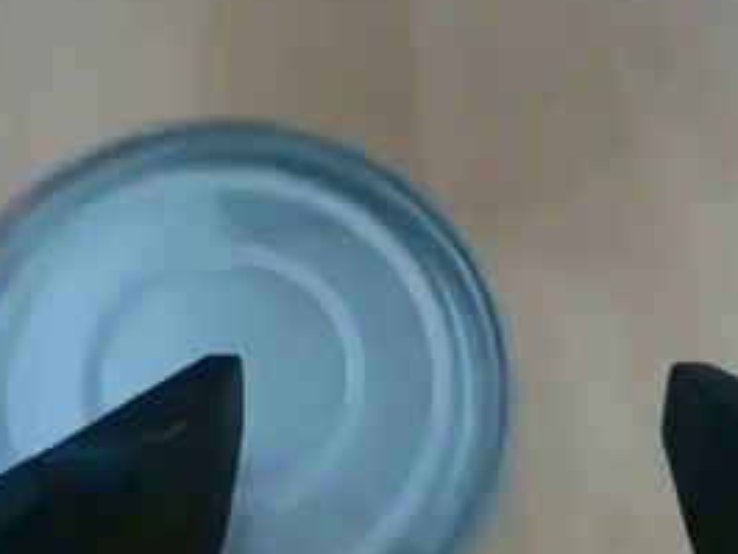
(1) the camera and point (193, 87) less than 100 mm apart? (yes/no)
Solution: No
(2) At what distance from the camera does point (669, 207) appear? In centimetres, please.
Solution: I'd estimate 19.6 cm.
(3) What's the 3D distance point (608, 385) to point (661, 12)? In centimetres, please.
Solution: That's roughly 9.9 cm.
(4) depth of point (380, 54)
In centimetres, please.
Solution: Roughly 20.5 cm from the viewpoint.
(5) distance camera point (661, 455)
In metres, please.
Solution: It's roughly 0.172 m from the lens.
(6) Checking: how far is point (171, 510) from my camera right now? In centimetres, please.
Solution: That's 7.9 cm.
